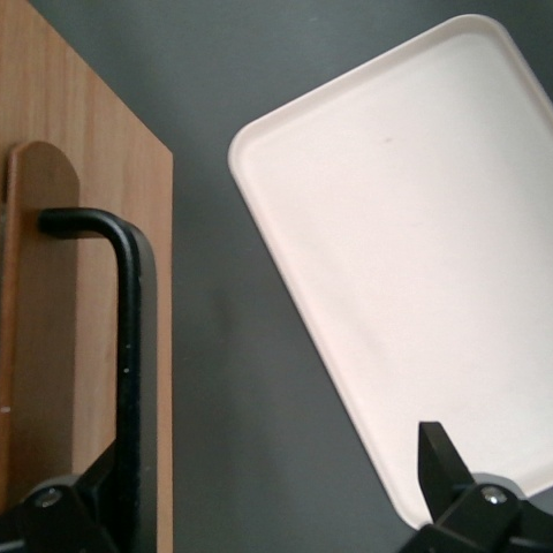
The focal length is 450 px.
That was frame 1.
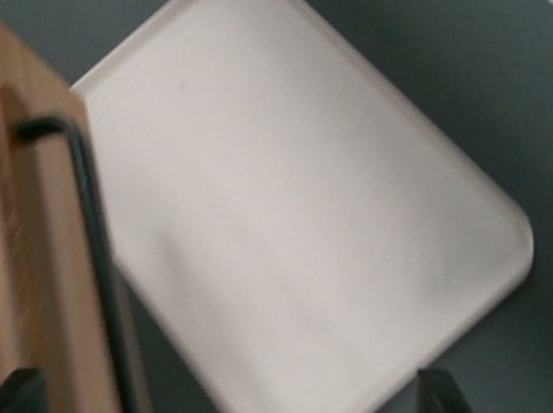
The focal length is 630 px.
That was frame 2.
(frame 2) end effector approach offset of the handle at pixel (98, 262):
11.0 centimetres.
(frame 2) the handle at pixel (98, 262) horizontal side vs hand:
Left.
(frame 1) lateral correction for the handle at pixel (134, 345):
Left by 3.8 centimetres.
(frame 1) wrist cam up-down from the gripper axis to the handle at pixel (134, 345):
Up by 3.9 centimetres.
